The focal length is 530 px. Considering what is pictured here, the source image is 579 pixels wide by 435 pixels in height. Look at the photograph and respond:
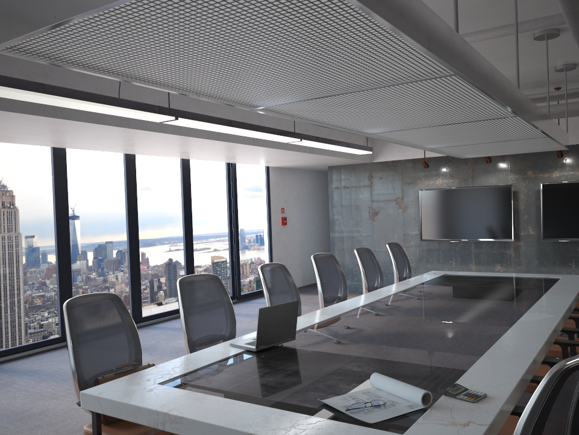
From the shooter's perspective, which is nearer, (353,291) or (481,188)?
(481,188)

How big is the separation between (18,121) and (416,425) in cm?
441

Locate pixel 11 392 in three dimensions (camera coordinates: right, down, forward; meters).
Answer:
(-2.66, 1.67, 5.13)

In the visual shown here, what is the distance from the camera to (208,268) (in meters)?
9.30

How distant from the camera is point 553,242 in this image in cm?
870

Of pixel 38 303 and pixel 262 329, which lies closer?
pixel 262 329

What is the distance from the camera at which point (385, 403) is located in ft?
7.77

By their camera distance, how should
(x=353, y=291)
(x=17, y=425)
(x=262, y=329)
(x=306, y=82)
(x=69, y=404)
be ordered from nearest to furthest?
(x=306, y=82), (x=262, y=329), (x=17, y=425), (x=69, y=404), (x=353, y=291)

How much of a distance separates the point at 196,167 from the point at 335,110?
18.8 ft

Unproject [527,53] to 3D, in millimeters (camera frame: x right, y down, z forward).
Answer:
(2742, -1887, 6144)

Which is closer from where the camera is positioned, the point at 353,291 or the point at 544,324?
the point at 544,324

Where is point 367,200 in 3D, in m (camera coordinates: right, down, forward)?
(1.53, -0.34, 10.52)

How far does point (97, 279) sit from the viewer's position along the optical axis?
7.42 meters

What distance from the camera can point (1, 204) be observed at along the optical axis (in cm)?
635

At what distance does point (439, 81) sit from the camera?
2.94 m

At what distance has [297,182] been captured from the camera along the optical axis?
11599mm

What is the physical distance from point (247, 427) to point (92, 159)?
6047 mm

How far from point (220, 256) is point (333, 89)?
6844 millimetres

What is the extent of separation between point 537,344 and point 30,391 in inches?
178

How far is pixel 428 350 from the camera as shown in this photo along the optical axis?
3266 mm

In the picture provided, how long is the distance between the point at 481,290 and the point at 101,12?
4.73 metres

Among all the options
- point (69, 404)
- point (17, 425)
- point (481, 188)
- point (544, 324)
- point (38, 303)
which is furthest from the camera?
point (481, 188)

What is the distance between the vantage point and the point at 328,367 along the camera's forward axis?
2.99 meters
